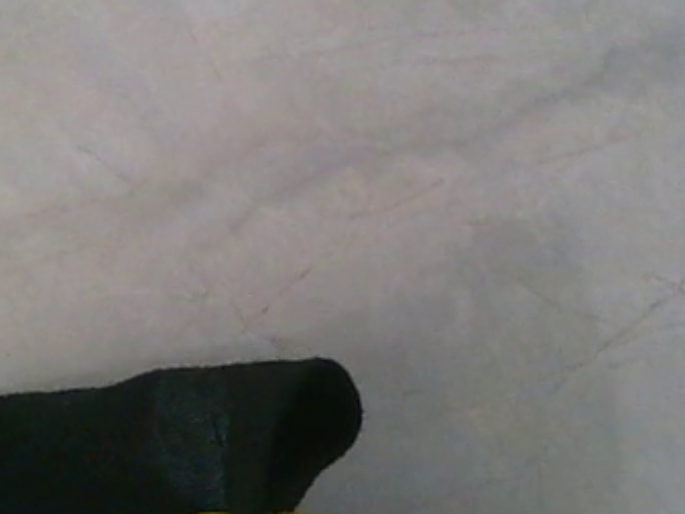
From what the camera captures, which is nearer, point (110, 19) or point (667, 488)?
point (667, 488)

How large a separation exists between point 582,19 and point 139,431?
145mm

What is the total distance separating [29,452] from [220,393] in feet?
0.194

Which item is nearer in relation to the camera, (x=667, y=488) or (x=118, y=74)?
(x=667, y=488)

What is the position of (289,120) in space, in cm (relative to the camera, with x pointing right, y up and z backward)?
(-1.3, 3.4, -19.9)

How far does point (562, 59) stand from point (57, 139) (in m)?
0.130

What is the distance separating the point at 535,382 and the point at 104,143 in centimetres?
12.4

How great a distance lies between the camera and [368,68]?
19.6cm

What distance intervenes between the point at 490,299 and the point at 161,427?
87 mm

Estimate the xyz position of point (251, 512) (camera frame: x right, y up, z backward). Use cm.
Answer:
(-1.0, -2.7, -8.4)

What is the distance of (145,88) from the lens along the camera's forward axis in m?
0.207

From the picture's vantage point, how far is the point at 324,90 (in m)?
0.198

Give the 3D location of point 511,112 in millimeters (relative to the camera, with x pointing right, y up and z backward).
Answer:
(38, 33, -189)

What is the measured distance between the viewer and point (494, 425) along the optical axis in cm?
18.9

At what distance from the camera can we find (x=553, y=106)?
188mm

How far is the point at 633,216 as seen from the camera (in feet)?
0.605

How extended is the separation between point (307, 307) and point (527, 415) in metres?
0.056

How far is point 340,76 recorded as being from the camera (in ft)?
0.646

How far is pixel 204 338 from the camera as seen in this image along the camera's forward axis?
0.202 meters

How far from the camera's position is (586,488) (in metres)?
0.185
